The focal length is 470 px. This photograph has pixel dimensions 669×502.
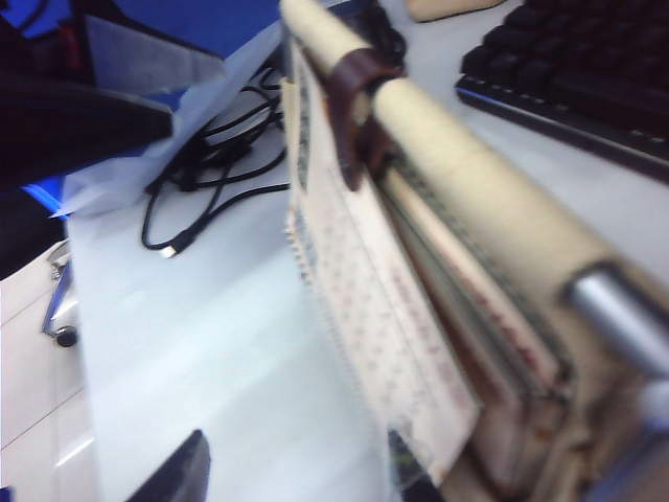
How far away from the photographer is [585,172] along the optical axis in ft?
0.84

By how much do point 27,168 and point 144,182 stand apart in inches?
10.04

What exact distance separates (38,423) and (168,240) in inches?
58.17

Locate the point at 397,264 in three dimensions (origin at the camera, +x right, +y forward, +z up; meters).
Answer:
(0.016, 0.129, -0.004)

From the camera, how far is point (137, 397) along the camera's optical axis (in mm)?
294

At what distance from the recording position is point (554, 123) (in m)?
0.26

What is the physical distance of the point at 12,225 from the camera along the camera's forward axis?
120.4cm

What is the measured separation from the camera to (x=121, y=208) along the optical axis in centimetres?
44.5

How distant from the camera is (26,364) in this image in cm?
169.4

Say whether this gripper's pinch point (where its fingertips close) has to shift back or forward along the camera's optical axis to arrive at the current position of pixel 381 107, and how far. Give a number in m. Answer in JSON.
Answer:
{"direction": "forward", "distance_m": 0.022}

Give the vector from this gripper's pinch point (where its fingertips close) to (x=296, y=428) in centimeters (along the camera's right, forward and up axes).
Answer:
(-1.3, 14.2, -5.2)

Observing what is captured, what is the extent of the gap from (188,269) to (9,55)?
0.606 ft

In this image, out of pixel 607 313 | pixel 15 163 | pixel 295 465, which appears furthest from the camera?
pixel 295 465

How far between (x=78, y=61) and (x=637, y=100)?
0.27 meters

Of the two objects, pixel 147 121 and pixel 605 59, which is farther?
pixel 605 59

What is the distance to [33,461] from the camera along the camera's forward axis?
1402 mm

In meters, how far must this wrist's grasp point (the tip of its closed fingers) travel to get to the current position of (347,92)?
0.09

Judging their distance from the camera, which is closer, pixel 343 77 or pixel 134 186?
pixel 343 77

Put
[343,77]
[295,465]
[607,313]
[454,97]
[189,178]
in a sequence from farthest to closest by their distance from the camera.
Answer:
[189,178] > [454,97] > [295,465] > [343,77] > [607,313]

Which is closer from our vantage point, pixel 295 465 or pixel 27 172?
pixel 27 172

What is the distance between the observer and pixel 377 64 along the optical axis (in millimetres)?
124

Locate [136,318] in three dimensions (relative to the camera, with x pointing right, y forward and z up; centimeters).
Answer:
(-14.6, 34.0, -4.9)

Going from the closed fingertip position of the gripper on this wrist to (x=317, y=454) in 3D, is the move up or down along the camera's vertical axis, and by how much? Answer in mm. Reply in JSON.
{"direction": "down", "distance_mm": 60}

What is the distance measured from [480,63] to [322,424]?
23.1cm

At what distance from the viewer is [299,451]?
0.756 feet

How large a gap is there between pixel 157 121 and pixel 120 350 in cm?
21.2

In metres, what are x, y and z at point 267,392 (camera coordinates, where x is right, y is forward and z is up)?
(-0.040, 0.257, -0.077)
